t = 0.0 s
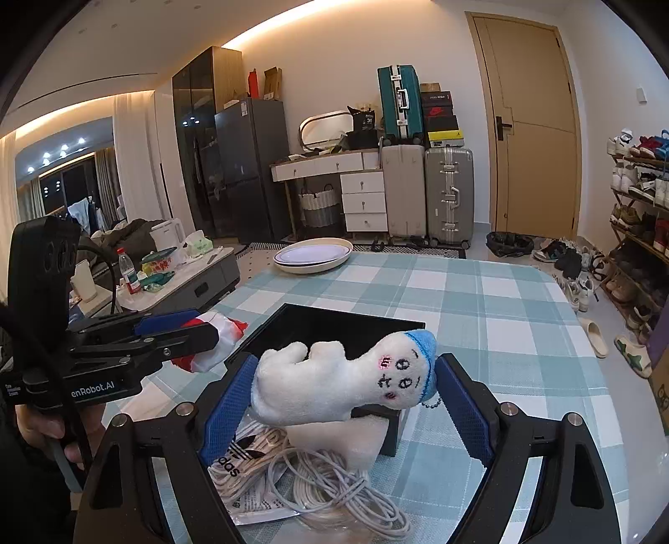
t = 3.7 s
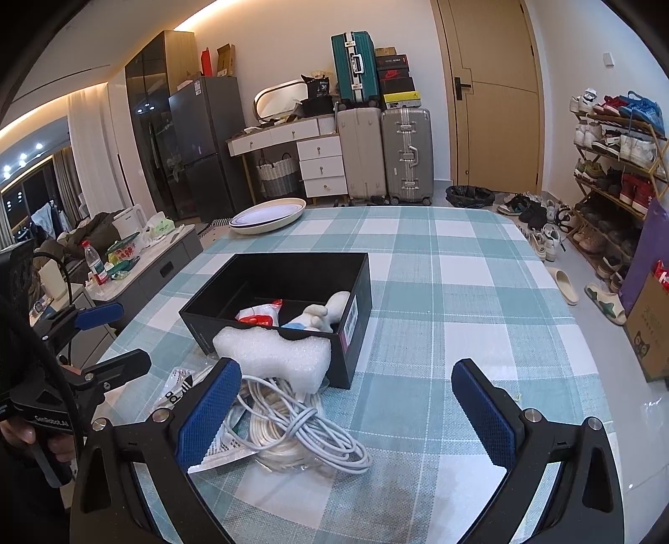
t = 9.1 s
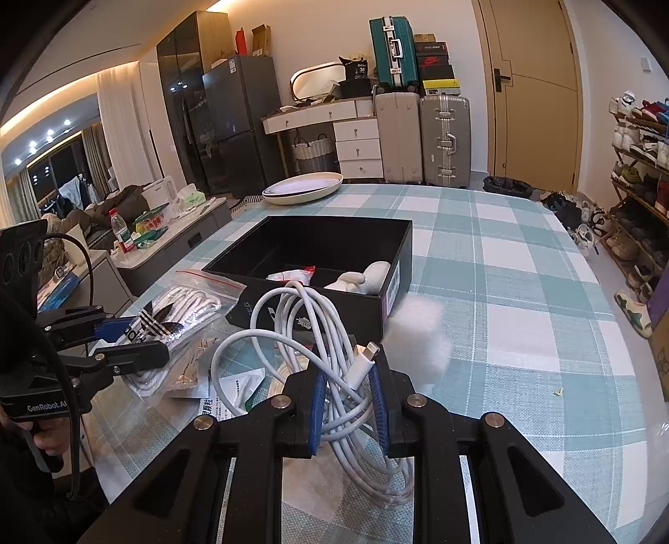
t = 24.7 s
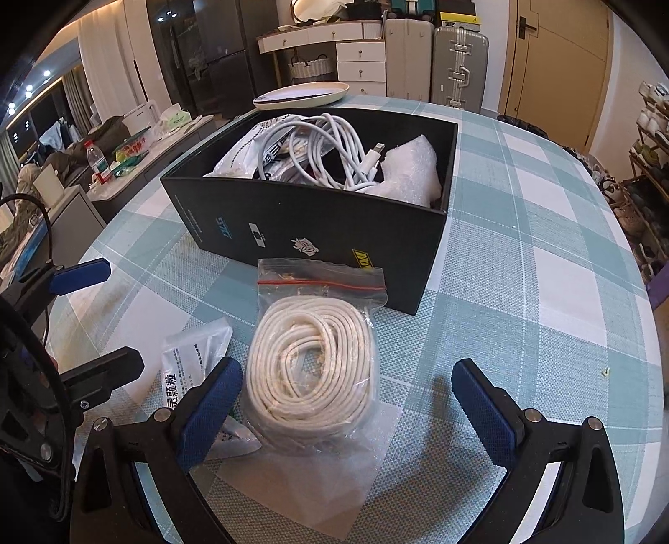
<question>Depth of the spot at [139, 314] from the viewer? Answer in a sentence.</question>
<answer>From the look of it, the spot at [139, 314] is 15.5 centimetres from the camera.</answer>
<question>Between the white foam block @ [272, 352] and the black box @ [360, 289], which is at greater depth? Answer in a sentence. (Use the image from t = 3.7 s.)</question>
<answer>Of the pair the white foam block @ [272, 352] and the black box @ [360, 289], the one farther out is the black box.</answer>
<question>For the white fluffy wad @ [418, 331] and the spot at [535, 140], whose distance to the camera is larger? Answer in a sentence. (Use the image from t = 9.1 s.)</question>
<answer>Between the white fluffy wad @ [418, 331] and the spot at [535, 140], the one lying at greater depth is the spot at [535, 140].</answer>
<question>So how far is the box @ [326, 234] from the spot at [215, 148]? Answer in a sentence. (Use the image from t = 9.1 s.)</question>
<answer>In the real scene, the box @ [326, 234] and the spot at [215, 148] are separated by 266.6 centimetres, point to point.</answer>
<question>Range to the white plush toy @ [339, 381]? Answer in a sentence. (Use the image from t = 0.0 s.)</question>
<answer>The distance from the camera to the white plush toy @ [339, 381] comes out to 10.4 centimetres.</answer>
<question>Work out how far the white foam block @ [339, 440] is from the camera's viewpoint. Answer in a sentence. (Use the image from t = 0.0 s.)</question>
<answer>From the look of it, the white foam block @ [339, 440] is 15.4 centimetres from the camera.</answer>
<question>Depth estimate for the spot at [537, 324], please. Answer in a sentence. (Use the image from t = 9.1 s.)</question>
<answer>The depth of the spot at [537, 324] is 20.4 centimetres.</answer>
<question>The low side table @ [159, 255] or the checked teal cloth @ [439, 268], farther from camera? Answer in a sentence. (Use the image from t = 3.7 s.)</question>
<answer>Of the low side table @ [159, 255] and the checked teal cloth @ [439, 268], the one farther from the camera is the low side table.</answer>
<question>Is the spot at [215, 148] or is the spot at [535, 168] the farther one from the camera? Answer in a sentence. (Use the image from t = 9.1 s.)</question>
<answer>Between the spot at [215, 148] and the spot at [535, 168], the one lying at greater depth is the spot at [215, 148].</answer>
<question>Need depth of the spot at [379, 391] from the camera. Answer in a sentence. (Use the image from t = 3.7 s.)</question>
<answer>The camera is separated from the spot at [379, 391] by 21.7 centimetres.</answer>
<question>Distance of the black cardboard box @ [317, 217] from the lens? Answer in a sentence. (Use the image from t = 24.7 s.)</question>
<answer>Measured from the camera, the black cardboard box @ [317, 217] is 11.0 centimetres away.</answer>
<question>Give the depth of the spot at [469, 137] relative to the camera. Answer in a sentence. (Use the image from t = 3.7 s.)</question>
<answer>The distance from the camera to the spot at [469, 137] is 174.4 centimetres.</answer>
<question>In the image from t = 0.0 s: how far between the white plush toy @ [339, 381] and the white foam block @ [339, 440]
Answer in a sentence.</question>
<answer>As the crow flies, the white plush toy @ [339, 381] to the white foam block @ [339, 440] is 8.1 centimetres.</answer>
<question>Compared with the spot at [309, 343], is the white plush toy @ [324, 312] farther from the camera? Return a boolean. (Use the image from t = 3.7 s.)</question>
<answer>true</answer>
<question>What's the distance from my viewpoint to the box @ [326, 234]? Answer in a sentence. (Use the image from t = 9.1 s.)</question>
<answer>The camera sees the box @ [326, 234] at a depth of 28.2 centimetres.</answer>
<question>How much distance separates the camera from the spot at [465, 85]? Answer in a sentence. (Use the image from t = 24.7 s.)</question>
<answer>The range from the camera to the spot at [465, 85] is 109.2 centimetres.</answer>
